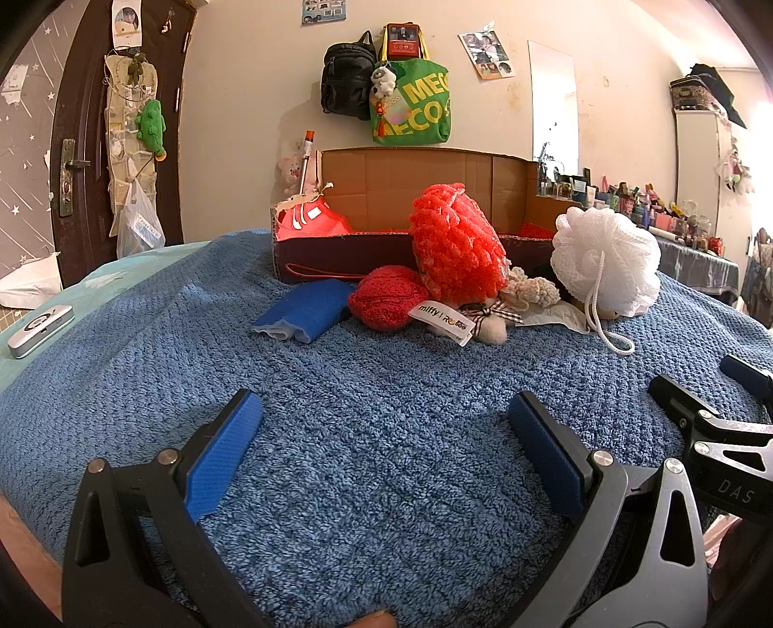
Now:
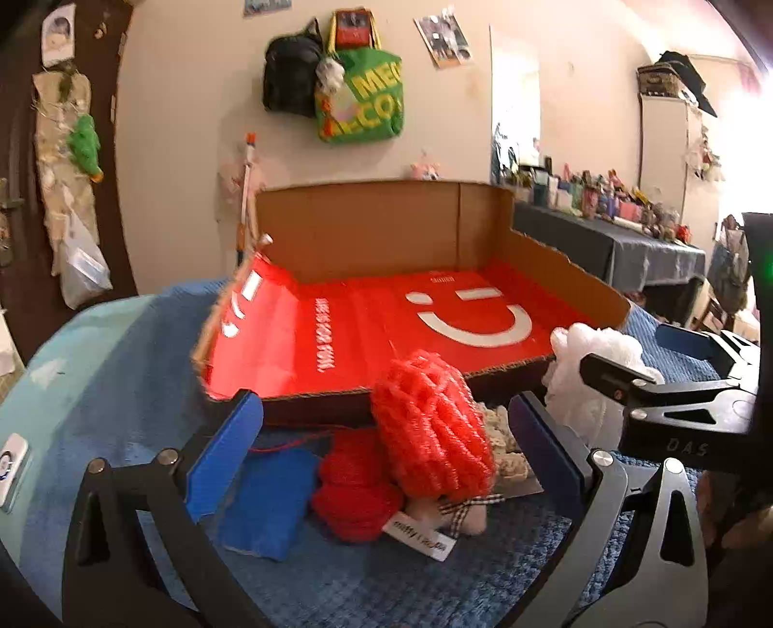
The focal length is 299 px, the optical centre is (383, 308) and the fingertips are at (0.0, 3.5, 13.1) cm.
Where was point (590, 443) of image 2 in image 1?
[594, 289]
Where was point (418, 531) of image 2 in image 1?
[440, 310]
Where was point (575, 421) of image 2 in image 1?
[579, 265]
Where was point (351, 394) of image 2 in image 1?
[392, 236]
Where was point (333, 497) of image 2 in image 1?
[365, 286]
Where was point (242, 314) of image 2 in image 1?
[305, 222]
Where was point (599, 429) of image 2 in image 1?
[600, 273]
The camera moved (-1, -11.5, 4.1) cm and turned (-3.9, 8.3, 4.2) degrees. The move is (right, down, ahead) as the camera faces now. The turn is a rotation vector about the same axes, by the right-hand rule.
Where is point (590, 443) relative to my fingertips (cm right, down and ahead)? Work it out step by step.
Same point in image 1: (594, 289)
Lens distortion: too large to triangulate
Estimated depth ~ 13.2 cm
Right of the camera ~ 12.2 cm
Down from the camera ~ 7.9 cm
Offset = (right, down, depth) - fingertips = (12.2, 7.9, 13.2) - (0.0, 3.5, 13.1) = (12.2, 4.4, 0.1) cm
Between the fingers? no
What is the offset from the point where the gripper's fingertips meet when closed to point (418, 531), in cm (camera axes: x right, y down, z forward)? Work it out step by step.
Same point in image 1: (440, 310)
Lens distortion: too large to triangulate
Estimated depth ~ 11.1 cm
Right of the camera ~ 1.6 cm
Down from the camera ~ 10.5 cm
Offset = (right, down, depth) - fingertips = (1.6, 10.5, 11.1) - (0.0, 3.5, 13.1) = (1.6, 7.0, -2.0) cm
Between the fingers? no
